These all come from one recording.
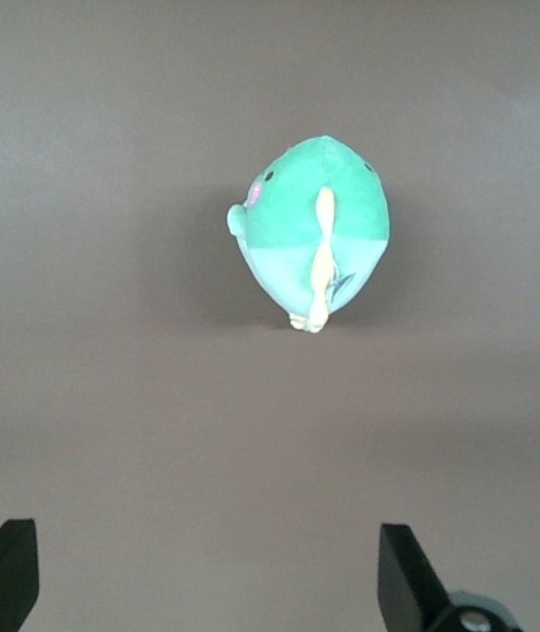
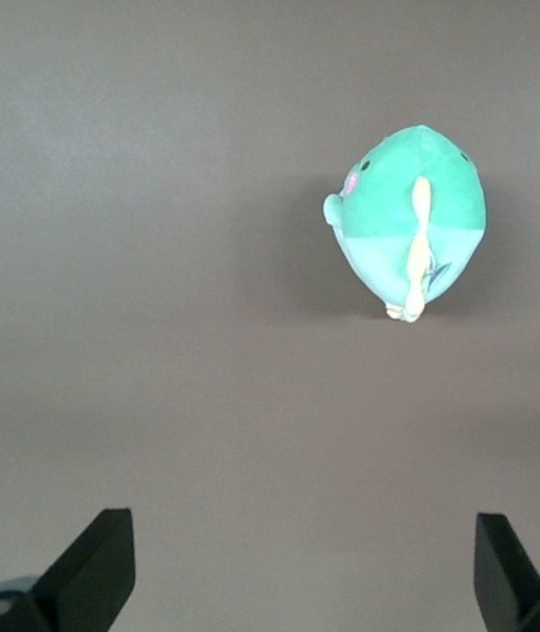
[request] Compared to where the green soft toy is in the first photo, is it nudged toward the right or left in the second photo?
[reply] right
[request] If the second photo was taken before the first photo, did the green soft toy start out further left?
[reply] no
